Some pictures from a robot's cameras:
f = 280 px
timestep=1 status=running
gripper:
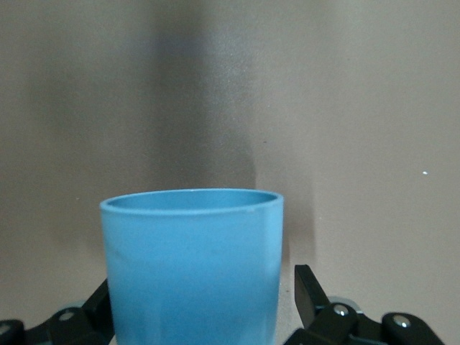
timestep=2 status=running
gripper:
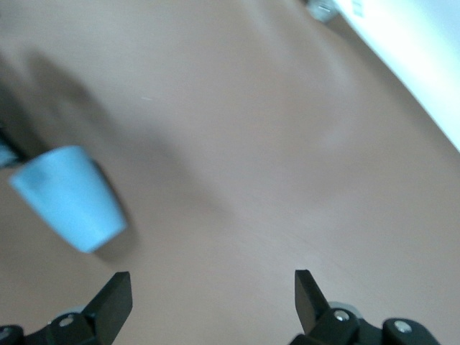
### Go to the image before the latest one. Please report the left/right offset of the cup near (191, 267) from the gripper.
0.4 cm left

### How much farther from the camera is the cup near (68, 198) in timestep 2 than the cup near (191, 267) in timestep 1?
19.6 cm

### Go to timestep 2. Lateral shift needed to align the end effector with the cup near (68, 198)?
16.0 cm left

